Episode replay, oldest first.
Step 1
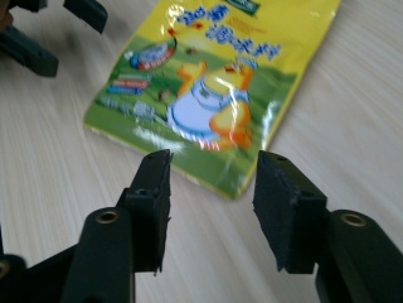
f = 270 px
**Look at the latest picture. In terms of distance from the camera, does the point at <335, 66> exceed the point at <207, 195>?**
yes

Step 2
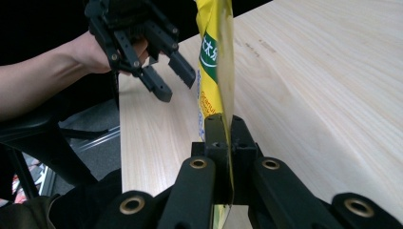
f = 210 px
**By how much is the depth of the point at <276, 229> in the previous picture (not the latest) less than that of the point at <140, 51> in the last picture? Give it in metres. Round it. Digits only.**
0.18

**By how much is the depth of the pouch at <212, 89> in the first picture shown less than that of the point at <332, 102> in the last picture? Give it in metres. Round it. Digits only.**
0.07

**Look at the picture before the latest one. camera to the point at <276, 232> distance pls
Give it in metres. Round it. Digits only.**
0.09

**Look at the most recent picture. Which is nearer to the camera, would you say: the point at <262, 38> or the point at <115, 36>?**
point at <115, 36>

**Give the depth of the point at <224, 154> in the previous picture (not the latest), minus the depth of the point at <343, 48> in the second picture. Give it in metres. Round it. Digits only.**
-0.13

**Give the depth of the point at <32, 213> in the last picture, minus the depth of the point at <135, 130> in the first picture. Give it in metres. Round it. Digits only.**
0.16

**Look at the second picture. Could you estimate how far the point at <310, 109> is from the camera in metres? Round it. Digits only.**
0.26

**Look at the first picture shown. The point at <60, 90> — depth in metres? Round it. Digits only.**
0.25

